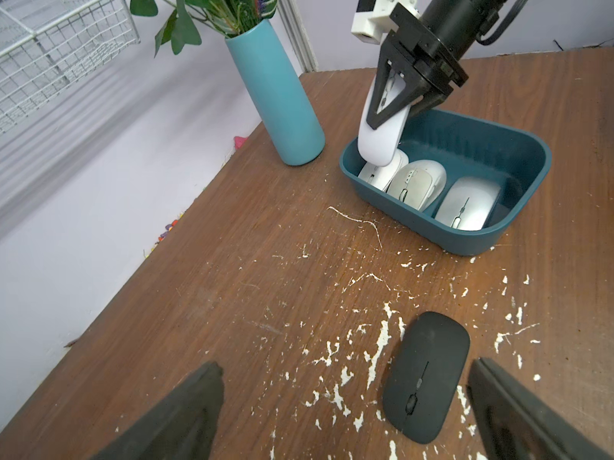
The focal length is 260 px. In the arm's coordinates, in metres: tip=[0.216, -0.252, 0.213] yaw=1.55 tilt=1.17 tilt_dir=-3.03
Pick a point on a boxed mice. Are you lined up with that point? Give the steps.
Boxed mice: at (416, 183)
Spot straight below the gripper: (400, 418)
Error right in the image ≈ 0.061 m
Error up in the image ≈ 0.239 m
Image right, in the arm's axes = (cos(yaw), sin(yaw)) = (cos(1.55), sin(1.55)) = (0.021, 1.000)
Image up, in the arm's axes = (-sin(yaw), cos(yaw)) = (-1.000, 0.021)
Move = error right × image right + error up × image up = 0.061 × (0.021, 1.000) + 0.239 × (-1.000, 0.021) = (-0.238, 0.066) m
New position = tip + move = (0.216, -0.252) + (-0.238, 0.066) = (-0.022, -0.186) m
Distance to move = √((-0.238)² + 0.066²) = 0.247 m
Lined up (within 0.02 m)? 0.247 ≥ 0.02, so no
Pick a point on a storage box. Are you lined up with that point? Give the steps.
Storage box: at (466, 242)
Spot straight below the gripper: (400, 418)
Error right in the image ≈ 0.094 m
Error up in the image ≈ 0.140 m
Image right, in the arm's axes = (cos(yaw), sin(yaw)) = (cos(1.55), sin(1.55)) = (0.021, 1.000)
Image up, in the arm's axes = (-sin(yaw), cos(yaw)) = (-1.000, 0.021)
Move = error right × image right + error up × image up = 0.094 × (0.021, 1.000) + 0.140 × (-1.000, 0.021) = (-0.138, 0.097) m
New position = tip + move = (0.216, -0.252) + (-0.138, 0.097) = (0.078, -0.155) m
Distance to move = √((-0.138)² + 0.097²) = 0.169 m
Lined up (within 0.02 m)? 0.169 ≥ 0.02, so no
